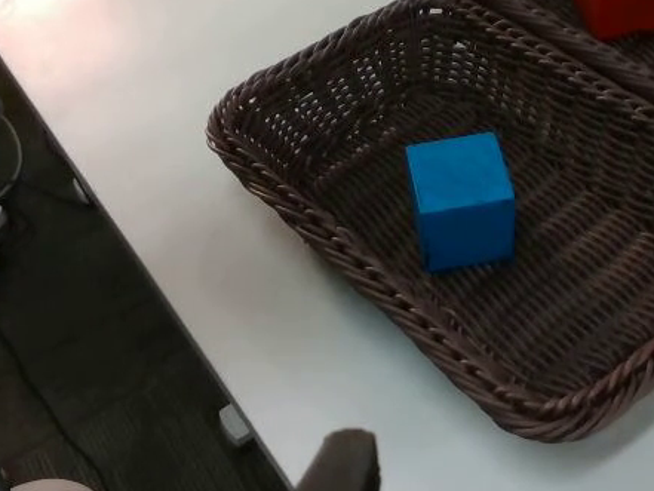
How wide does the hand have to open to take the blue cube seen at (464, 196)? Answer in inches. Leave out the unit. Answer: 2.0
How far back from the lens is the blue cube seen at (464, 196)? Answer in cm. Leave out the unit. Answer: 45.1
